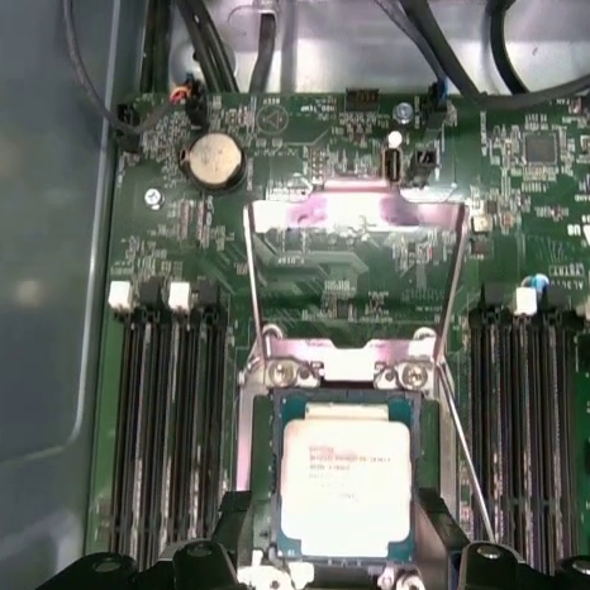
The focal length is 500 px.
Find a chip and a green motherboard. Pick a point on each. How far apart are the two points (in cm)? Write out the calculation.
Chip: at (539, 146), depth ≈ 18.9 cm
Green motherboard: at (581, 194), depth ≈ 18.6 cm
Gap across the image ≈ 2.4 cm
Depth gap = 18.9 - 18.6 = 0.3 cm
Total distance = √(gap across the image² + depth gap²) = √(2.4² + 0.3²) = 2.4 cm
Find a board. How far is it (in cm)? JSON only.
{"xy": [526, 169], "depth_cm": 18.9}
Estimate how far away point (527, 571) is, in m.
0.101
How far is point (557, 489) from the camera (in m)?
0.168
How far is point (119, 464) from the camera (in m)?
0.175
